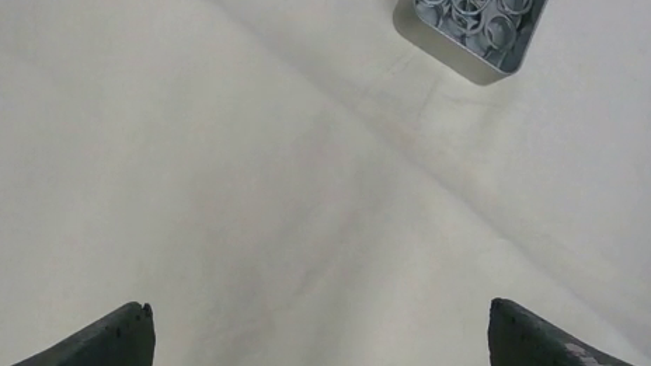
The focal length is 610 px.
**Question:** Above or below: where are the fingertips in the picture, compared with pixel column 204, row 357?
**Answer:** Above.

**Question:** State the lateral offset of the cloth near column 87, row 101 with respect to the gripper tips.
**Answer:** 12.8 centimetres left.

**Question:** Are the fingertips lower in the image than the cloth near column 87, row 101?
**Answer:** Yes.

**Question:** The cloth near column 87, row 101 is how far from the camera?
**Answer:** 33.1 centimetres.

